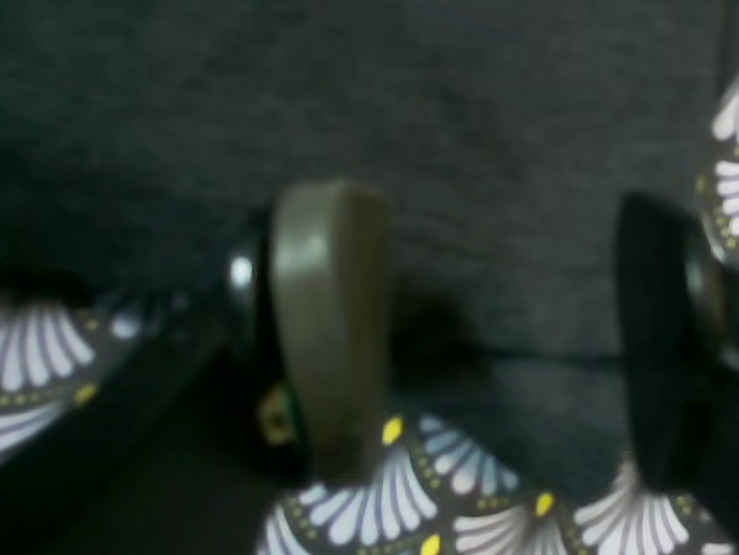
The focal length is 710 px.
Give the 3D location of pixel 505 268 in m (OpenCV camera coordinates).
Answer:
(0.029, -0.002, 0.147)

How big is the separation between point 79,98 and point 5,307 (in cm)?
4.3

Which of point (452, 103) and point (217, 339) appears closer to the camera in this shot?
point (217, 339)

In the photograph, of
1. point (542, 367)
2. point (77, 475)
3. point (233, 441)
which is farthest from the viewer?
point (542, 367)

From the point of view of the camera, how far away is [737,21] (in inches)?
6.22

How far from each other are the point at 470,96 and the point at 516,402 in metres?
0.07

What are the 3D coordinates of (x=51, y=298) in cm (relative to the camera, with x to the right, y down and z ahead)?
(-6.1, 0.4, 15.4)

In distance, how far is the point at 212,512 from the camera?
0.08 metres

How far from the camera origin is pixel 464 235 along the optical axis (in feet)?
0.49

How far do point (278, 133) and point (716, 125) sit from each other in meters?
0.10

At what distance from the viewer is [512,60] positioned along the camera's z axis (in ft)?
0.51

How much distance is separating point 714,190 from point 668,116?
2.2 cm

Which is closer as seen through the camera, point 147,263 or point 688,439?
point 688,439

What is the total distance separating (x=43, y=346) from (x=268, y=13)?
8.0 cm

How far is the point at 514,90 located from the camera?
0.15m

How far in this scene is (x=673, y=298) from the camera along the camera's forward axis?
85mm

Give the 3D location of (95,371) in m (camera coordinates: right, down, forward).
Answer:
(-0.053, 0.019, 0.154)

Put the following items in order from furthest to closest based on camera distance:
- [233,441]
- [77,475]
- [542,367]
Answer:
[542,367], [233,441], [77,475]

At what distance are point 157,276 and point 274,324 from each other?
0.235 ft

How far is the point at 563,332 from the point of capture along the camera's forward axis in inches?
5.63

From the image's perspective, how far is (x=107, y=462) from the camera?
2.63 inches

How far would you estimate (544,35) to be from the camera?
154mm

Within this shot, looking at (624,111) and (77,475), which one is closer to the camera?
(77,475)
